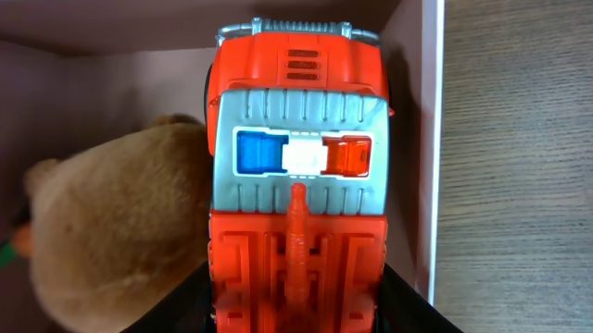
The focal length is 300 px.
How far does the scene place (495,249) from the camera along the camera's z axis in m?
0.176

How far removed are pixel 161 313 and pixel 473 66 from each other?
18.3cm

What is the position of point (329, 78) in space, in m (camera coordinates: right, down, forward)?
(0.009, -0.021, 0.073)

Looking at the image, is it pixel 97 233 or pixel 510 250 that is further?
pixel 510 250

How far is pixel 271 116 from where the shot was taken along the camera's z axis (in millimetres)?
69

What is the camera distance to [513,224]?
0.173 meters

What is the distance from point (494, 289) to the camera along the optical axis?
179 millimetres

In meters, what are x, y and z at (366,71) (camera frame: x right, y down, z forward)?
(0.018, -0.023, 0.073)

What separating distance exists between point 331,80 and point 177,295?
0.062 m

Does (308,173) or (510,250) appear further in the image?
(510,250)

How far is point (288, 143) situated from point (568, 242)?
7.66 inches

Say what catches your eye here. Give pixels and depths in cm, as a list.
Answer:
- red fire truck (296, 185): 7.0 cm
- plush (110, 230): 10.4 cm

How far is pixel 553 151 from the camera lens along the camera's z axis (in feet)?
0.541

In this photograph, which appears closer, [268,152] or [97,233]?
[268,152]

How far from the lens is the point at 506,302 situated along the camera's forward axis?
17.9 cm

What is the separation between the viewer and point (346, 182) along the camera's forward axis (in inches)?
2.75

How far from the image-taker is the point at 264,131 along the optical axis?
6.9 cm

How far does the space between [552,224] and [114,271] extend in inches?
8.68
